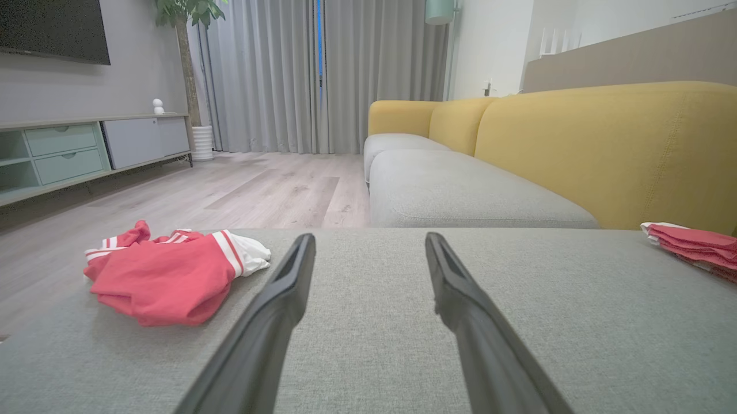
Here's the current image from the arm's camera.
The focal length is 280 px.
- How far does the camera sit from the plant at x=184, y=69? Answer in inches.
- That's 107.5 in.
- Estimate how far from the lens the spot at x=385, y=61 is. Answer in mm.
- It's roughly 3376 mm from the lens.
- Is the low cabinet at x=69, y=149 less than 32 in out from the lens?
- No
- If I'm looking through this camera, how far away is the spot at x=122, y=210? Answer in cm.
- It's roughly 157.3 cm from the lens.
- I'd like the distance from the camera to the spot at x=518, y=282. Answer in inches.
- Roughly 12.8 in.
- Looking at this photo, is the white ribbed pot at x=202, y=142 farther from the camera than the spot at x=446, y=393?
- Yes
